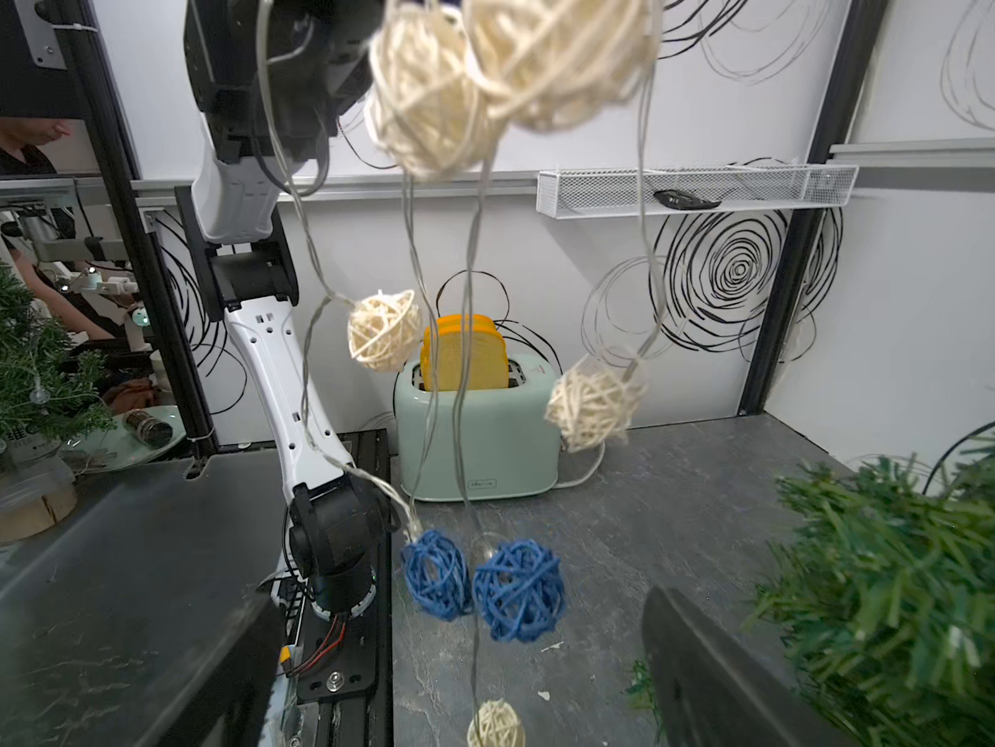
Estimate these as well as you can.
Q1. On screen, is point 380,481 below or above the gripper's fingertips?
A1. Above.

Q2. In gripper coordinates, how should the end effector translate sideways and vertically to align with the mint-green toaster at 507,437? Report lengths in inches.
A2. Right 2.2 inches / down 8.7 inches.

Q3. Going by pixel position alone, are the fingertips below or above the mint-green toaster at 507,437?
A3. Below.

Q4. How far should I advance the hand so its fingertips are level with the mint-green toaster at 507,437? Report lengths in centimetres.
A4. 38.3 centimetres.

